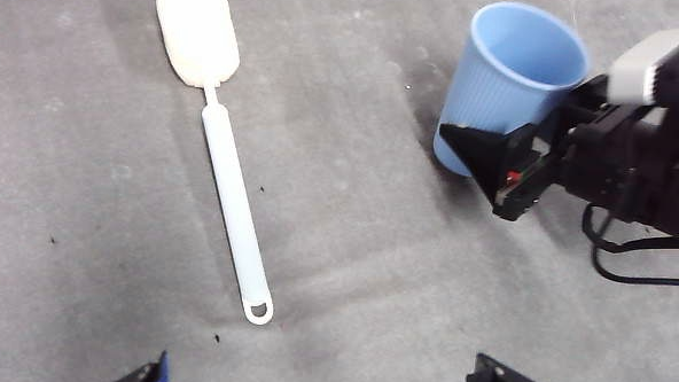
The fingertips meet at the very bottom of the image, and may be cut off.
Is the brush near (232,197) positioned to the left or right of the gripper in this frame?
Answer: Left.
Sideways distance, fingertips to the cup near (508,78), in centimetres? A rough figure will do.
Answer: Right 12 centimetres.
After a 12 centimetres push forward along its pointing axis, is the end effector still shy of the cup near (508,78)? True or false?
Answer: True.
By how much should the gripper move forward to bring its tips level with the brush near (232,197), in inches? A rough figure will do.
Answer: Around 10 inches.
